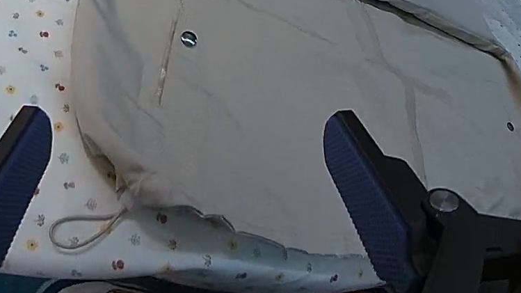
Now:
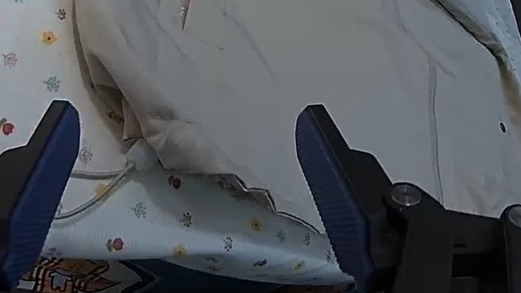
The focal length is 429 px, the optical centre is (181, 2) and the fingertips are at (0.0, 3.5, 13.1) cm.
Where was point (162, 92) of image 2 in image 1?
[134, 154]
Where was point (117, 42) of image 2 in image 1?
[100, 124]
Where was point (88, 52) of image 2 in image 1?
[83, 133]
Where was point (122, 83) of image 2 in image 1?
[106, 152]
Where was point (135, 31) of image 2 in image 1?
[115, 114]
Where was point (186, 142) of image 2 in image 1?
[153, 187]
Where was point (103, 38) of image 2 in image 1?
[90, 123]
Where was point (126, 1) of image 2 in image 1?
[107, 94]
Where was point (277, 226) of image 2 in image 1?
[252, 245]
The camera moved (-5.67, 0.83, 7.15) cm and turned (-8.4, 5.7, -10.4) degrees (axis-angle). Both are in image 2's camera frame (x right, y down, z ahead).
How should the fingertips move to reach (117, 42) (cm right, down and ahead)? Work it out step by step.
Same point in image 1: (100, 124)
Lens distortion: small
With the camera's turn undone = (100, 124) rotated by (8.4, -5.7, 10.4) degrees = (43, 41)
Shift in x = 43 − 117 = -74 px
Pixels from centre = 43 − 181 = -138 px
Depth = (focal length × move right − pixels from centre × move ahead) ÷ shift = (429 × (-5.67) − (-138) × 7.15) ÷ (-74) = (-2432.43 − (-986.7)) ÷ (-74) = -1445.73 ÷ (-74) = 19.5 cm
Right of the camera = (x − centre x) × depth ÷ focal length = (117 − 181) × 19.5 ÷ 429 = -2.9 cm
Down from the camera = (y − centre y) × depth ÷ focal length = (42 − 2) × 19.5 ÷ 429 = 1.8 cm
Offset = (right, down, depth) − fingertips = (-2.9, 1.8, 19.5) − (0.0, 3.5, 13.1) = (-2.9, -1.7, 6.4) cm
Between the fingers? no
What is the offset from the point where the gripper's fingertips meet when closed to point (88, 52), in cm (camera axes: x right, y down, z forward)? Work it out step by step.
Same point in image 1: (83, 133)
Lens distortion: too large to triangulate
Depth ≈ 18.9 cm
Right of the camera = (x − centre x) × depth ÷ focal length = (88 − 181) × 18.9 ÷ 429 = -4.1 cm
Down from the camera = (y − centre y) × depth ÷ focal length = (52 − 2) × 18.9 ÷ 429 = 2.2 cm
Offset = (right, down, depth) − fingertips = (-4.1, 2.2, 18.9) − (0.0, 3.5, 13.1) = (-4.1, -1.3, 5.8) cm
Between the fingers? no
